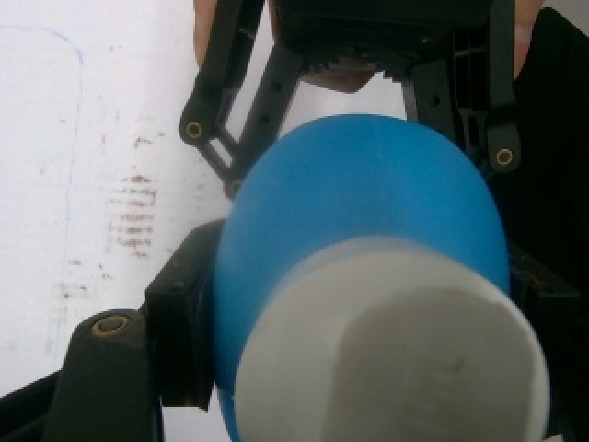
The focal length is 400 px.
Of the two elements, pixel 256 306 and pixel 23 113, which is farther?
pixel 23 113

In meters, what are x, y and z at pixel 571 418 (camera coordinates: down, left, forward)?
(0.034, -0.048, 0.067)

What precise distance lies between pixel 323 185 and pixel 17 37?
406 mm

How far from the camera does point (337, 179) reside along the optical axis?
0.234 ft

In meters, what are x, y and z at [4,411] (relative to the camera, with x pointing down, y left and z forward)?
(0.031, 0.047, 0.066)

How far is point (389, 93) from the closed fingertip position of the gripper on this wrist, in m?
0.271

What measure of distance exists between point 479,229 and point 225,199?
0.298 meters

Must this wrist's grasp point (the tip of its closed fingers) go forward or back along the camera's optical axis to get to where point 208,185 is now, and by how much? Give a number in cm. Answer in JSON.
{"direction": "forward", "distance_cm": 24.3}

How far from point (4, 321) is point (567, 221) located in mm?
556

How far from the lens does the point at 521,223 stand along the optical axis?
437 mm

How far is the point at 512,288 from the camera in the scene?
8.4 centimetres

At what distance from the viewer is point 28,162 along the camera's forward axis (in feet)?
1.183

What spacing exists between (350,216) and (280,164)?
0.060 feet

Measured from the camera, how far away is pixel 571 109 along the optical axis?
0.419m

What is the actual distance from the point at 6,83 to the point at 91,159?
99 millimetres

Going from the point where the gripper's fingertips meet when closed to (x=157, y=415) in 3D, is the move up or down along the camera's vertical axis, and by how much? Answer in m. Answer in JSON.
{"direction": "down", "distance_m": 0.021}

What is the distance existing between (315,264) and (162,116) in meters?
0.332

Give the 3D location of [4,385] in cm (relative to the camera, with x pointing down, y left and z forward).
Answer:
(15.4, 27.0, 37.4)

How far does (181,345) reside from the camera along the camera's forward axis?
7.7 centimetres

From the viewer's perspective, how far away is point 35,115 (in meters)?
0.358

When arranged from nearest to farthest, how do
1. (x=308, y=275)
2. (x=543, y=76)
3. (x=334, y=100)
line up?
(x=308, y=275) → (x=334, y=100) → (x=543, y=76)

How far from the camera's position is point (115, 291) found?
36.5cm

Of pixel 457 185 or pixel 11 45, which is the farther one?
pixel 11 45

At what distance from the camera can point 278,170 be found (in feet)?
0.251

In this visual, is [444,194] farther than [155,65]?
No

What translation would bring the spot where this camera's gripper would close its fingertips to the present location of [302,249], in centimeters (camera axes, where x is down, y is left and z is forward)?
(-0.3, 1.0, -4.5)

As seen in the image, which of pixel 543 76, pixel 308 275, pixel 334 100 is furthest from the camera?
pixel 543 76
